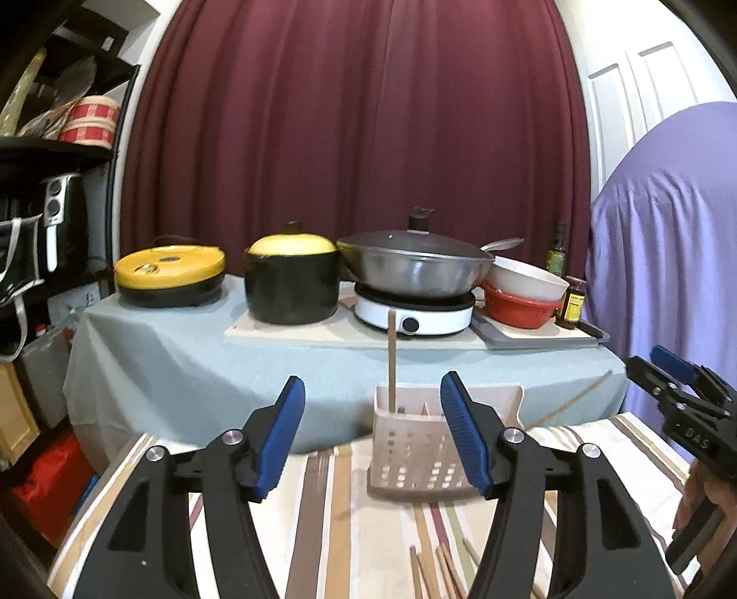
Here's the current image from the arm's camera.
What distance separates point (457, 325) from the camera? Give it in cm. 51.7 cm
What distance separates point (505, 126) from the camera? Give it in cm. 77.6 cm
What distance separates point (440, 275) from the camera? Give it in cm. 46.2 cm
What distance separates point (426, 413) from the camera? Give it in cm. 32.2 cm
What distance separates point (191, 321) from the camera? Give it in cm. 48.3 cm
